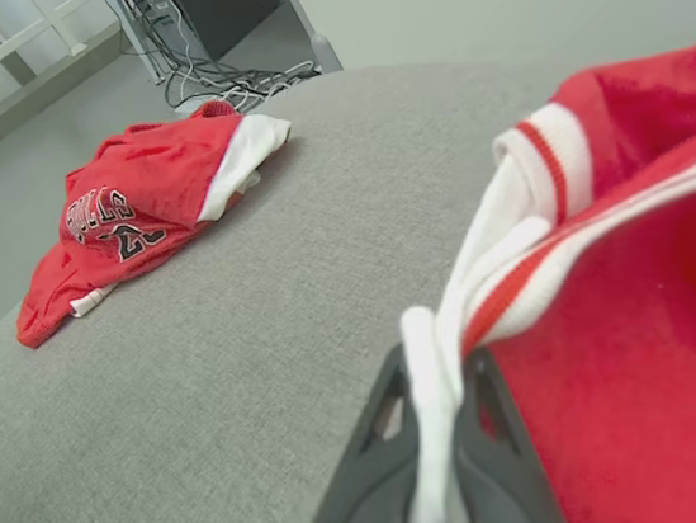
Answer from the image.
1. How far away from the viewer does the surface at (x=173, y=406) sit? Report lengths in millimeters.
295 mm
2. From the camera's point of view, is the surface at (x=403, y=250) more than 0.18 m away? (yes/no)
yes
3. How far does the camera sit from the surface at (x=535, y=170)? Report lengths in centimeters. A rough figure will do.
11 cm
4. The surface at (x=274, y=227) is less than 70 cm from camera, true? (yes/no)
yes
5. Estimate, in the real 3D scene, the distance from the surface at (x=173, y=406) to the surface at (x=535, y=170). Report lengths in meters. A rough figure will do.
0.23 m
